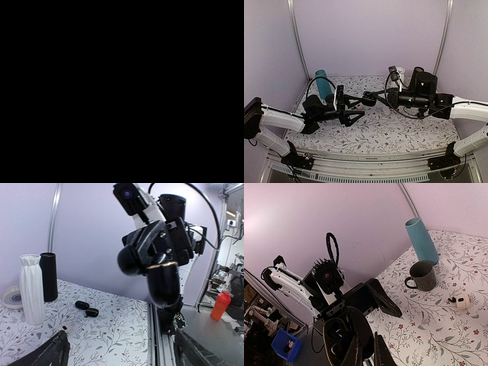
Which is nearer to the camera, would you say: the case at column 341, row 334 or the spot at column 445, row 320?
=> the case at column 341, row 334
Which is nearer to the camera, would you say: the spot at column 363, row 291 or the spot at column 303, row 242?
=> the spot at column 363, row 291
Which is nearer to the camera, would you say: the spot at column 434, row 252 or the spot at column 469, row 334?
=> the spot at column 469, row 334
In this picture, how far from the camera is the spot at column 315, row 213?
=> 0.576 m
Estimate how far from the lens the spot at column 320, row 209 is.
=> 0.577 m
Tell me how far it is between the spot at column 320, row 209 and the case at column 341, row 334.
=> 0.644 m
